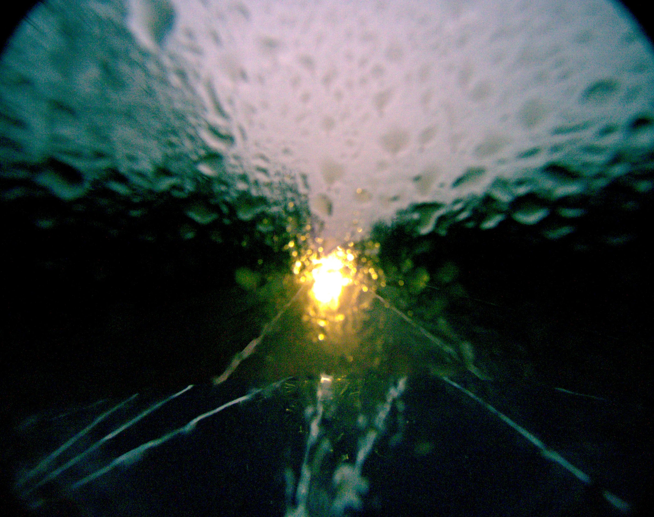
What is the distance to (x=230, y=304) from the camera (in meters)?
9.27

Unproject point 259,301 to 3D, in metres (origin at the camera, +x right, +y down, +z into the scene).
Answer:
(-2.89, 1.71, 9.67)

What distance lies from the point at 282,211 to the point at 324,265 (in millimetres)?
25368

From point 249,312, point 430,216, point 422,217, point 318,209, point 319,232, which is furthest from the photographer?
point 318,209

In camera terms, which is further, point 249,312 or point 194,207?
point 194,207

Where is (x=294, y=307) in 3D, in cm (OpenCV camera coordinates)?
(-119, 164, 810)

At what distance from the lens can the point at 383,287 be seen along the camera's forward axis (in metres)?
12.8

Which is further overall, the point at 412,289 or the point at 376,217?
the point at 376,217

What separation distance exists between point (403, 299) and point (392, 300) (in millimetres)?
520

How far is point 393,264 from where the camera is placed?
4690 cm

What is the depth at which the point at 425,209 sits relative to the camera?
3704 centimetres

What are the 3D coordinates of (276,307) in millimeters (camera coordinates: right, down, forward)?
(-1915, 1724, 8556)

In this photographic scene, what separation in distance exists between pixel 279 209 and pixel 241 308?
38287 millimetres

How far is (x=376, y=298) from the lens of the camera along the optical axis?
9447 mm

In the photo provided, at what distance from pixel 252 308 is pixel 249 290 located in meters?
5.60

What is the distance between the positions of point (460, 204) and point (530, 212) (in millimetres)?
10692

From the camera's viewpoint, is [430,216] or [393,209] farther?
[393,209]

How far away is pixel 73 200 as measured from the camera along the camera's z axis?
990cm

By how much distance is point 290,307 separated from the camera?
8.19m

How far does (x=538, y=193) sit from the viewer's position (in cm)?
1896

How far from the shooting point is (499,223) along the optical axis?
2127 cm

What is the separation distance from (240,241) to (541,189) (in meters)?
30.4

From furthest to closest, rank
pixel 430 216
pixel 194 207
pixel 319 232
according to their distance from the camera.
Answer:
1. pixel 319 232
2. pixel 430 216
3. pixel 194 207
